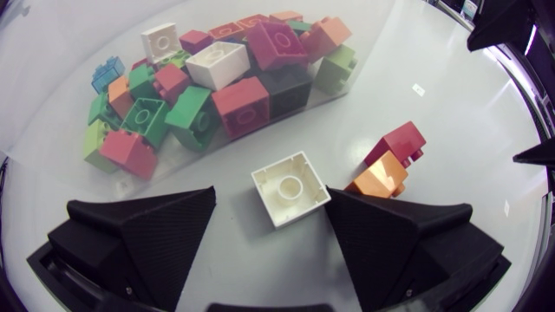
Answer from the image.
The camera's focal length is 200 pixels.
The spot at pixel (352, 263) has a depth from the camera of 2.7in.
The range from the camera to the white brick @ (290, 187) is 4.2in.
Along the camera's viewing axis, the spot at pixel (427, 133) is 5.4in out.
